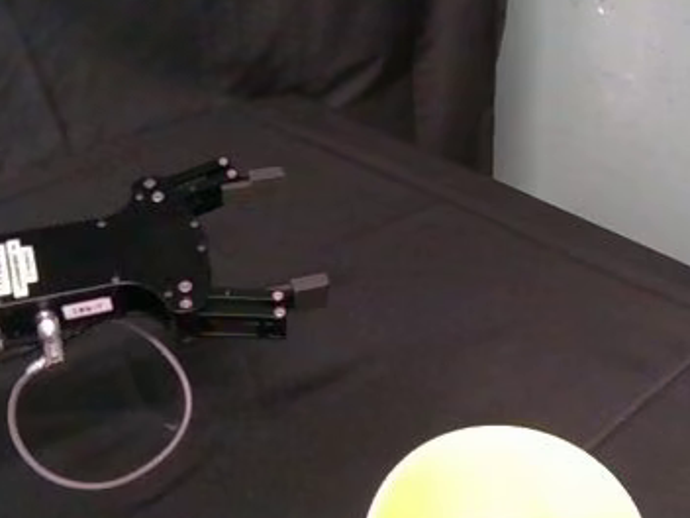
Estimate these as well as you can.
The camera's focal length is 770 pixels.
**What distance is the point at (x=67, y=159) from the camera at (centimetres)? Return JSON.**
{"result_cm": 80.8}

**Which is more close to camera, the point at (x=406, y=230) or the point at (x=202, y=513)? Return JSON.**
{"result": "point at (x=202, y=513)"}

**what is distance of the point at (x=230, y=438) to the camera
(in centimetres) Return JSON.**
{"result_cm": 44.9}

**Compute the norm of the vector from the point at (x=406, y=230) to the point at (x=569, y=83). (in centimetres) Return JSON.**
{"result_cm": 42.0}

